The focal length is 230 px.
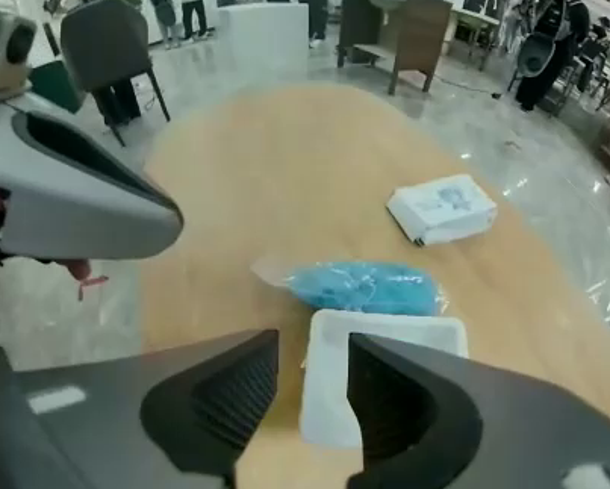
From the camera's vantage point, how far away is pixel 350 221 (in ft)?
0.82

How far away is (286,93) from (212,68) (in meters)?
2.19

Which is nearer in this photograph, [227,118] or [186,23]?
[227,118]

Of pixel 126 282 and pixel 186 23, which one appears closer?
pixel 126 282

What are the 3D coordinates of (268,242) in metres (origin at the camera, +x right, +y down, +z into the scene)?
(-0.038, -0.001, 0.239)

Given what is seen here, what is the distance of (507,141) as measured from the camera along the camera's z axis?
1.15 m

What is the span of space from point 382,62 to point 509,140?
1.56 meters

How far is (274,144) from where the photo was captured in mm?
333

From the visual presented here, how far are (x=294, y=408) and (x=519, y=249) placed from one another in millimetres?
307

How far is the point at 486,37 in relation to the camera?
73.65 inches

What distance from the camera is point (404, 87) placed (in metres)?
1.53

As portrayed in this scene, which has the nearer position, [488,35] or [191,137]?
[191,137]

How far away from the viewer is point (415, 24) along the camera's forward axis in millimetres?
995

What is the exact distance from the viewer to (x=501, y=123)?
1.30 metres

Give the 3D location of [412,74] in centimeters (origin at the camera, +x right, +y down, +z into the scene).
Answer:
(104.5, -163.9, 174.1)

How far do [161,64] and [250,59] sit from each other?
62.81 inches

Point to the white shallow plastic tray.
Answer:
[386,324]

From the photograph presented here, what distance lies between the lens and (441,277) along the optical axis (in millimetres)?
210
